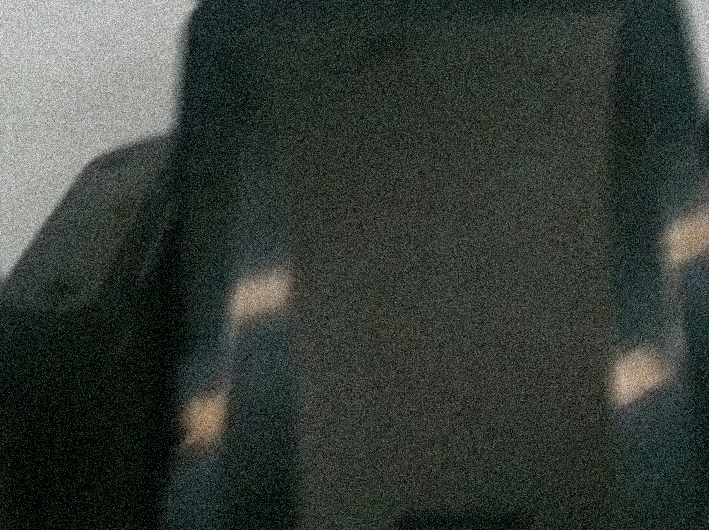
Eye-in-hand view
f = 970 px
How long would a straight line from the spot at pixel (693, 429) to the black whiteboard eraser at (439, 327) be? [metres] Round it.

Close to 0.02 m.

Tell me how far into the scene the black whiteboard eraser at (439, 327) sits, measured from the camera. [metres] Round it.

That's 0.08 m.

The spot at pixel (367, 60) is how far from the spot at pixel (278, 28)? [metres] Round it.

roughly 0.01 m

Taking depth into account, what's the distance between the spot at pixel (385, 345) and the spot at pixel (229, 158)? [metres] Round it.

Best guess: 0.02 m.

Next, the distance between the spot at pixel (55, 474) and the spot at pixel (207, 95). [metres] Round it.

Somewhere around 0.03 m.

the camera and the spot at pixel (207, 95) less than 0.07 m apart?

no

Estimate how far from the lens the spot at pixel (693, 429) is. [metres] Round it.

About 0.07 m from the camera.

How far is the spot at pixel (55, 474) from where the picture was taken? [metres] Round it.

Maybe 0.07 m.

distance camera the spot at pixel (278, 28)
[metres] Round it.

Depth: 0.09 m.

